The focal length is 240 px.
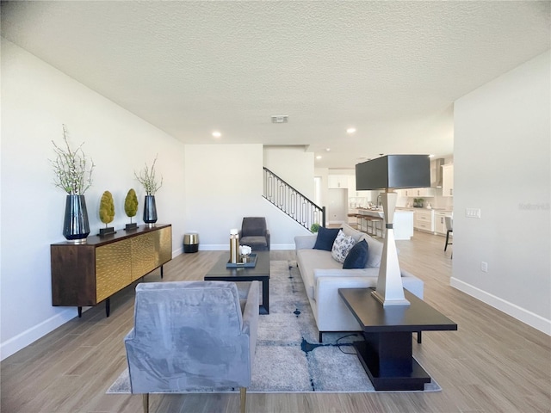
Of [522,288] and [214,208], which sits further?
[214,208]

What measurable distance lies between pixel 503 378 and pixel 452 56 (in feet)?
9.35

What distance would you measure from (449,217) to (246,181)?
16.9 feet

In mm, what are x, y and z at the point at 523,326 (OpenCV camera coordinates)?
(2594, 1259, 2500)

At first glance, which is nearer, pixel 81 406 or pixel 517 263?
pixel 81 406

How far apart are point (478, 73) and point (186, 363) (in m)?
3.98

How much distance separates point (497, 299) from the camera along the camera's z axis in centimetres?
290

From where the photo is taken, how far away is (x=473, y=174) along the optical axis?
3.23 m

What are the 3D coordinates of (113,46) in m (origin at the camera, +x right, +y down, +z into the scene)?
(-1.49, -1.47, 2.19)

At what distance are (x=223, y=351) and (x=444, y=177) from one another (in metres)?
9.19

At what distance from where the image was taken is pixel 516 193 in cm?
270

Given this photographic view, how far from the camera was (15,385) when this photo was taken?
1.75m

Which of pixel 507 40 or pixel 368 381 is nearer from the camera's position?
pixel 368 381

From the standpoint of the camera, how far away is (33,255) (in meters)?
2.32

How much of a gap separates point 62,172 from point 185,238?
3.53 metres

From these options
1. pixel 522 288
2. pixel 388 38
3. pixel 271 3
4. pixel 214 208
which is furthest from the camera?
pixel 214 208

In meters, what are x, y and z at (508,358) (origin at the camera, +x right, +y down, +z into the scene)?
(1.97, 1.29, 2.02)

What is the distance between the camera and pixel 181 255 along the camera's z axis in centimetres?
571

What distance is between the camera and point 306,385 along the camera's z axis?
1.73 m

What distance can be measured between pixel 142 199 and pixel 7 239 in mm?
2148

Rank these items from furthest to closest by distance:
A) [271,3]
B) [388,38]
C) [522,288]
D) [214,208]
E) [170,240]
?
1. [214,208]
2. [170,240]
3. [522,288]
4. [388,38]
5. [271,3]

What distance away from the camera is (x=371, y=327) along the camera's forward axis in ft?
5.04

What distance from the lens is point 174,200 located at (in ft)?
18.1
